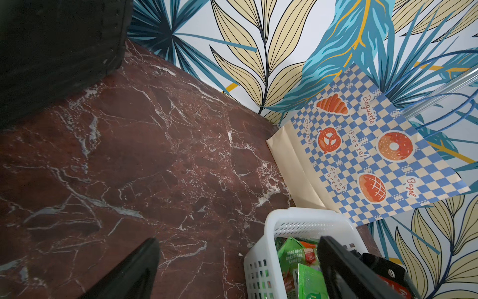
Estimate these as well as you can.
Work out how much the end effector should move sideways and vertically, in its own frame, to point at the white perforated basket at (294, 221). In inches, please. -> right 3, then down 5
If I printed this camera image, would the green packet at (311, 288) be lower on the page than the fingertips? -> yes
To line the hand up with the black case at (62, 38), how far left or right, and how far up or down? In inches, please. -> left 7, then up 4
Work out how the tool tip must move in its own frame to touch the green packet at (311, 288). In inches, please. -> right 4, then down 6, then forward 2
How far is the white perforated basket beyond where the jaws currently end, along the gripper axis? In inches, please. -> 5
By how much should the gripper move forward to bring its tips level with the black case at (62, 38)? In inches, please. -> 6
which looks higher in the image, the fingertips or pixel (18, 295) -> the fingertips
